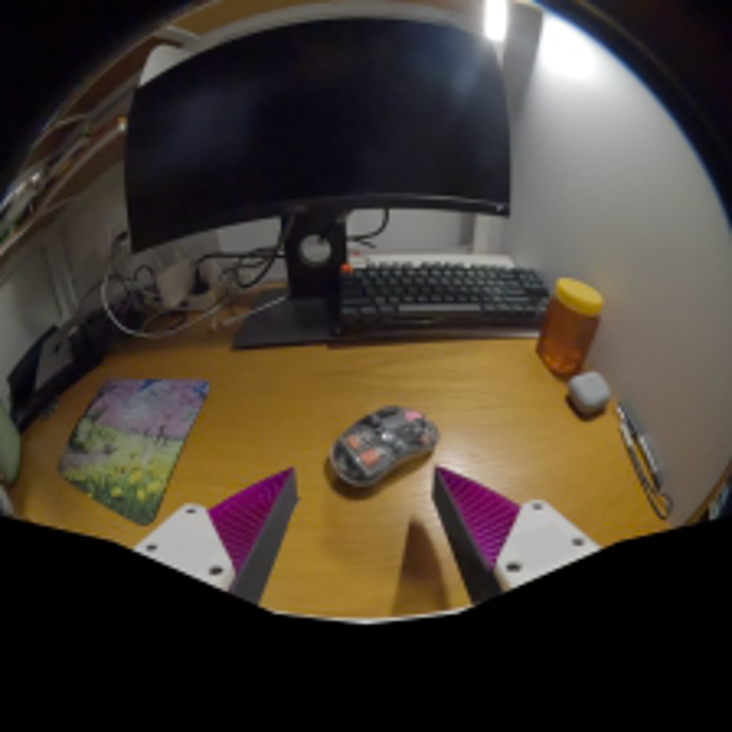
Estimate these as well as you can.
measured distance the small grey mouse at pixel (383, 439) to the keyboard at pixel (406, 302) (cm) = 21
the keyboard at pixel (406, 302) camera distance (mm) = 377
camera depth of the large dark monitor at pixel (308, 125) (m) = 0.24
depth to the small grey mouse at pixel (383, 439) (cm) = 23
